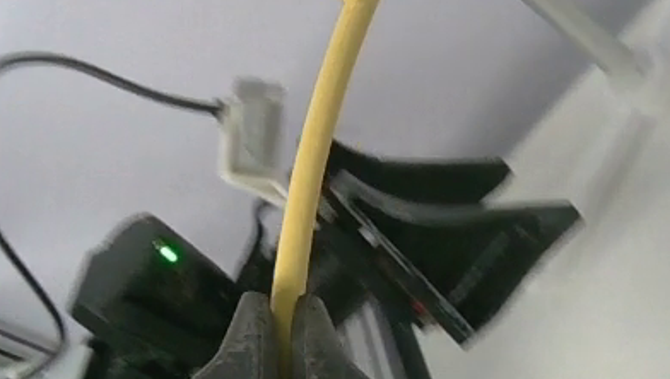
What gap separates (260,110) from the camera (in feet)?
1.190

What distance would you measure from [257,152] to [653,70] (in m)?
0.360

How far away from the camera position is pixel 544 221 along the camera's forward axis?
0.364 m

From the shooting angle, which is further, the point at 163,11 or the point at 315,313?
the point at 163,11

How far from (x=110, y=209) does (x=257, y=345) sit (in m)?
0.691

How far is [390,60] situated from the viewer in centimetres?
72.9

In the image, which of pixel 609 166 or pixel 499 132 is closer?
pixel 609 166

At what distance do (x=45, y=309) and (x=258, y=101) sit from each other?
0.569 metres

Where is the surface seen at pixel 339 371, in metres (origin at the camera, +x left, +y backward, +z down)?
(0.000, -0.100, 0.025)

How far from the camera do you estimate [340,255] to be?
36.1 centimetres

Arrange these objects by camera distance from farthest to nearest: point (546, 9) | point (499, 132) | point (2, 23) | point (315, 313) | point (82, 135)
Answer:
point (499, 132), point (82, 135), point (2, 23), point (546, 9), point (315, 313)

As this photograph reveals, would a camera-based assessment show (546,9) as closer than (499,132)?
Yes

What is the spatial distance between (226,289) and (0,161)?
17.75 inches

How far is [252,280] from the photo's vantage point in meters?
0.378

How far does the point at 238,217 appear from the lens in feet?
2.595

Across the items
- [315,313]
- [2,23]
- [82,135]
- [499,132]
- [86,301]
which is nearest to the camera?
[315,313]

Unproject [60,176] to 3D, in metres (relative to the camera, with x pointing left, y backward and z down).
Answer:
(0.280, -0.738, -0.013)

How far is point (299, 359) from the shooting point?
0.107 m

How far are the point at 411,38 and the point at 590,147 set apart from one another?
0.202 meters

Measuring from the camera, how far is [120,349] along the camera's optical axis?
378 millimetres

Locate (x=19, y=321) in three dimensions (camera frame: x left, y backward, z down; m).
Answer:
(0.363, -0.820, 0.152)

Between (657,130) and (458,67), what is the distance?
0.222 meters

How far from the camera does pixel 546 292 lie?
23.05 inches
